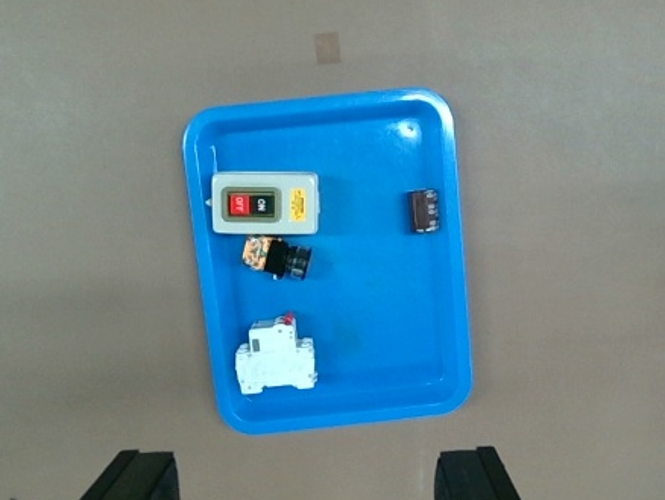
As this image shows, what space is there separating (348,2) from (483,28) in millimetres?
137

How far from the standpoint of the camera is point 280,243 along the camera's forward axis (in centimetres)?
58.3

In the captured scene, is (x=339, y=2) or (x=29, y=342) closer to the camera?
(x=339, y=2)

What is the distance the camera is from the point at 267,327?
0.588m

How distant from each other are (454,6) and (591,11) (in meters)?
0.138

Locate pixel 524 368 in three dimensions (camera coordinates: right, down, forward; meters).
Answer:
(0.208, 0.128, 0.631)

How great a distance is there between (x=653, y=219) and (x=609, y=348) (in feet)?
0.477

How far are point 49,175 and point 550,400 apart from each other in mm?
580

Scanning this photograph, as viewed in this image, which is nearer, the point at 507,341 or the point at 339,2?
the point at 339,2

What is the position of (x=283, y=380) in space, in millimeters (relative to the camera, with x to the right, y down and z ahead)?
(-49, 131, 590)

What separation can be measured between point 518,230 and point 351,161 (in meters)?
0.188

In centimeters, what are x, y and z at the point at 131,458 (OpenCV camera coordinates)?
(-6.8, 7.0, 19.8)

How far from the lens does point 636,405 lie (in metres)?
0.637

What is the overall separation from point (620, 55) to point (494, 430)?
41.5cm

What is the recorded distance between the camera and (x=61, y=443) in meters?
0.638

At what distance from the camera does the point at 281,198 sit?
0.551 meters

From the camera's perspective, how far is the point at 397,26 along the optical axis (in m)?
0.585

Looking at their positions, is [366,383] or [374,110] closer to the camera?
[374,110]

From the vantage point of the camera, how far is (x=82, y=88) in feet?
1.940

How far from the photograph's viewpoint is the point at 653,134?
1.969 ft

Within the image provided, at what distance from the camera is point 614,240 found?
24.16 inches
